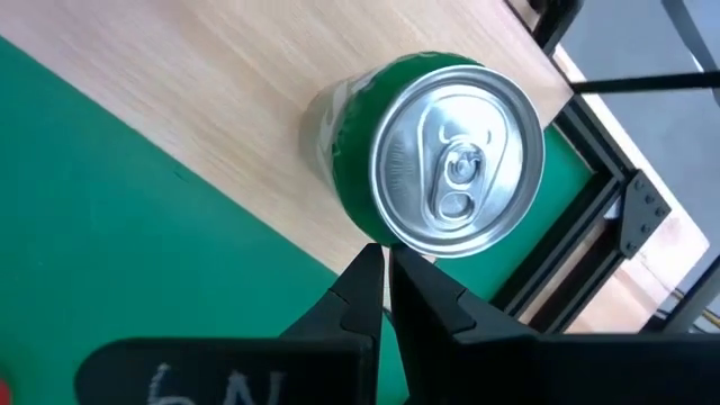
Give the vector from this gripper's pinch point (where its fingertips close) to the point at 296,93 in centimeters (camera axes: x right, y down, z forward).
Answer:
(-4.5, -7.8, 9.5)

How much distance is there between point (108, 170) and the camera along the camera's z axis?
0.230m

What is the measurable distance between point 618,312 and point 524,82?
0.274 m

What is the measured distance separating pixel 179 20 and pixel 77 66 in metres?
0.054

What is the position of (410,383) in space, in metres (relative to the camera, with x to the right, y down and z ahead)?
(0.012, 0.042, 0.085)

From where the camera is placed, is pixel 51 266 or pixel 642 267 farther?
pixel 642 267

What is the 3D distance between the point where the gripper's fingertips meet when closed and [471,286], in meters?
0.232

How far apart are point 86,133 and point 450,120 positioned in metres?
0.228

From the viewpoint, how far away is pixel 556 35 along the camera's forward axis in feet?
0.811

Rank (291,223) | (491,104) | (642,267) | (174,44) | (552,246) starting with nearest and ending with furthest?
(491,104)
(174,44)
(291,223)
(552,246)
(642,267)

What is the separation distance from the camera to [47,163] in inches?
8.73

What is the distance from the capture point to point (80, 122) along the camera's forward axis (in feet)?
0.720

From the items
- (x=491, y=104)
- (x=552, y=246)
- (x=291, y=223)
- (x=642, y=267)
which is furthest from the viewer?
(x=642, y=267)

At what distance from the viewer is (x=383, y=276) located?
0.083 metres

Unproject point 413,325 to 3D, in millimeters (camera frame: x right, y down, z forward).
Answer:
(12, 27, 79)

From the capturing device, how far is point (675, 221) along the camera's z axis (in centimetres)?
35.7

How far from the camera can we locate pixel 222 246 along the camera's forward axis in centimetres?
26.0

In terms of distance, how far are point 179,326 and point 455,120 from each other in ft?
0.832

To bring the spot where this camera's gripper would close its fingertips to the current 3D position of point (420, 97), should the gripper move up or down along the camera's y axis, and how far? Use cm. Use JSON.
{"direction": "up", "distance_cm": 4.6}

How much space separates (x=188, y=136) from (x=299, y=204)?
0.233 ft

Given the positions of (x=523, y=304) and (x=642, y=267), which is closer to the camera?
(x=523, y=304)

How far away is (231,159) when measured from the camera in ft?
0.670

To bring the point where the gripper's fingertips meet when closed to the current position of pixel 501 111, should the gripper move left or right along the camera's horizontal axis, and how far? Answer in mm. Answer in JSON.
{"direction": "right", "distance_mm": 30}

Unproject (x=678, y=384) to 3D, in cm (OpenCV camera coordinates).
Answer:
(3.2, 1.9, 3.7)

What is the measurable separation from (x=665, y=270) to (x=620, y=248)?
0.304 feet

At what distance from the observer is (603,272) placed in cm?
33.4
